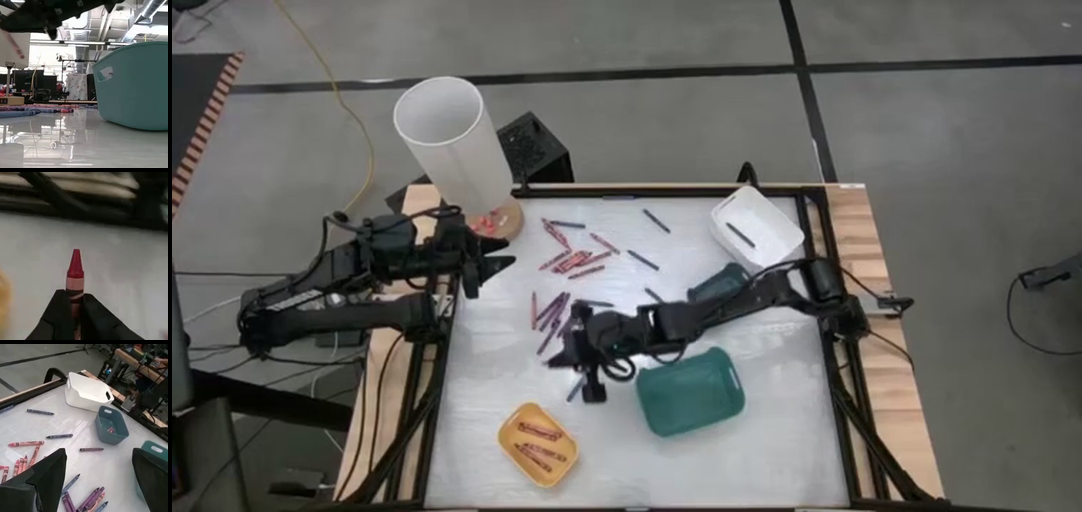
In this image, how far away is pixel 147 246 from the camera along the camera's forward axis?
385 mm

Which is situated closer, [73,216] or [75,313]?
[75,313]

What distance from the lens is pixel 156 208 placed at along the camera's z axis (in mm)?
394

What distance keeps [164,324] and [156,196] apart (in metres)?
0.204

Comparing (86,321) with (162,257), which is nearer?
(86,321)

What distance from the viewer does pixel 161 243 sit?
1.292 ft

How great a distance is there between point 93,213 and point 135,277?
0.135 m

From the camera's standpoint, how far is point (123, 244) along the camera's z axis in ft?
1.246

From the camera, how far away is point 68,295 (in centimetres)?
9.8

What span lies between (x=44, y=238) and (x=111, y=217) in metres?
0.122

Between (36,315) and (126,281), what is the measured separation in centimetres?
13.5

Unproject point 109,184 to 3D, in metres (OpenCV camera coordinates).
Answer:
(0.049, -0.146, 0.485)

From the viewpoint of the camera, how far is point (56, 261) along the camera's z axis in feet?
1.092

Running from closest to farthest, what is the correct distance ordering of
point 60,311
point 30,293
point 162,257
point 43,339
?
1. point 43,339
2. point 60,311
3. point 30,293
4. point 162,257

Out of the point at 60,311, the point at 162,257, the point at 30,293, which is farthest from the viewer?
the point at 162,257

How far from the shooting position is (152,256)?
0.370 m

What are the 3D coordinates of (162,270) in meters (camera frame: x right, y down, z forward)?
(0.112, 0.022, 0.351)

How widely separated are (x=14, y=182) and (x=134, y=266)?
10.36 inches

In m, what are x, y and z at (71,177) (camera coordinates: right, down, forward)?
(-0.030, -0.167, 0.499)

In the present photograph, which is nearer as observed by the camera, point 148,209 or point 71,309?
point 71,309

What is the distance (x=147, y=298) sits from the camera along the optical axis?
31.1cm

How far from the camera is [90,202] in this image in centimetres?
42.4

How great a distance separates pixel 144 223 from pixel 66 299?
0.339 metres
